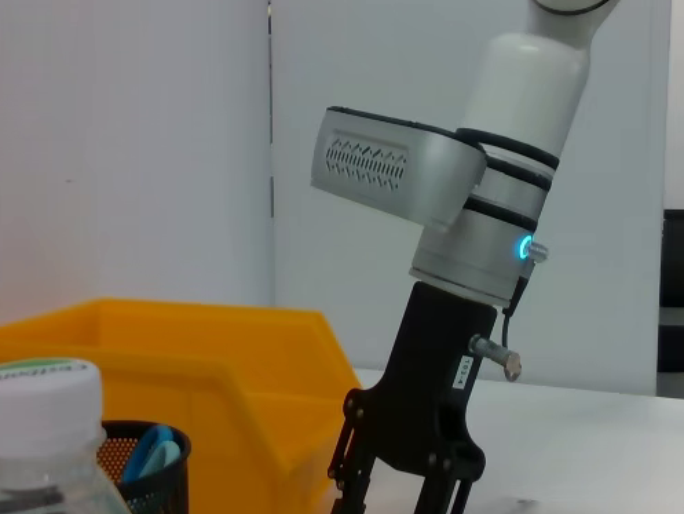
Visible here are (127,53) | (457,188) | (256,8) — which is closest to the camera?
(457,188)

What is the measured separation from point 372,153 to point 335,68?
19.53 inches

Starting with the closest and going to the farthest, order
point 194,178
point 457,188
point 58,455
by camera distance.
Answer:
point 58,455, point 457,188, point 194,178

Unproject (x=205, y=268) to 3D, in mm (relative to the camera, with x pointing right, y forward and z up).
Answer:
(-128, 795, -10)

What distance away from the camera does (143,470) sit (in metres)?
0.376

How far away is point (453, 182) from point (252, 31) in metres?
0.533

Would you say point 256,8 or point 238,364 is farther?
point 256,8

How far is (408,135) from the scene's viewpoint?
0.383 metres

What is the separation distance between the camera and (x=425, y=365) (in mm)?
420

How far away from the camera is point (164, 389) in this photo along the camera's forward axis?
1.555 feet

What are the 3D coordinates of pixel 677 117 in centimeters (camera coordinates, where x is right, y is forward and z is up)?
(106.2, 263.3, 44.1)

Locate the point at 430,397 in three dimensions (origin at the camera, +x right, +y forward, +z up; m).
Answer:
(0.044, 0.416, -0.070)

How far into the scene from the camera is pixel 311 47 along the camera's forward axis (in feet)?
2.868

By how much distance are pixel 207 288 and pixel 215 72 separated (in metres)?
0.204

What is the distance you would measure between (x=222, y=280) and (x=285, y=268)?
109 mm

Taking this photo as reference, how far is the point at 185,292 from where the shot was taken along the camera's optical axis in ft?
2.504

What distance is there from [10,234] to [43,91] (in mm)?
102

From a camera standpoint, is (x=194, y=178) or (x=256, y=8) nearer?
(x=194, y=178)

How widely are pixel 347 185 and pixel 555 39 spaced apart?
140 mm

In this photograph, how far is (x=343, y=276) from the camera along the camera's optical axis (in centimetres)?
89.6

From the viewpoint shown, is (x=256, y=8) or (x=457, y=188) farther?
(x=256, y=8)

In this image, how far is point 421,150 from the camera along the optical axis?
37.8cm

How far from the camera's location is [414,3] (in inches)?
32.77
